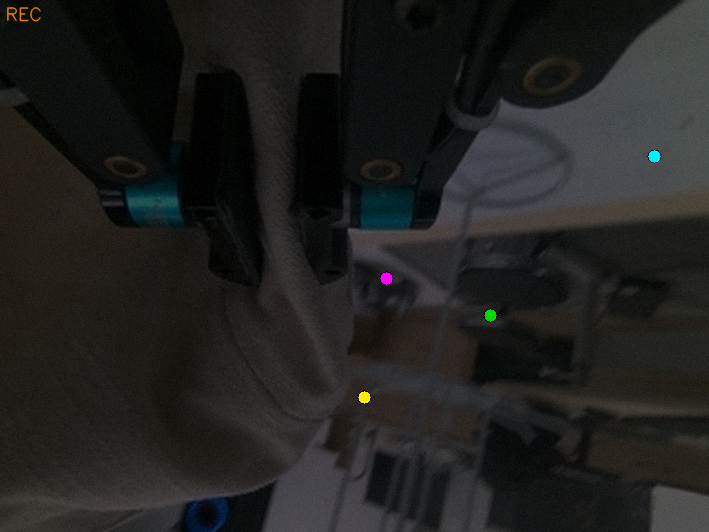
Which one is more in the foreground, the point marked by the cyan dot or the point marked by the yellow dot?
the point marked by the cyan dot

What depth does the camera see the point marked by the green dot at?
~68.9 inches

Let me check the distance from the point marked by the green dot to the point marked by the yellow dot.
~70.8 inches

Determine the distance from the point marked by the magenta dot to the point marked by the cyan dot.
~92.7 inches

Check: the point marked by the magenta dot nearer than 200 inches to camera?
yes

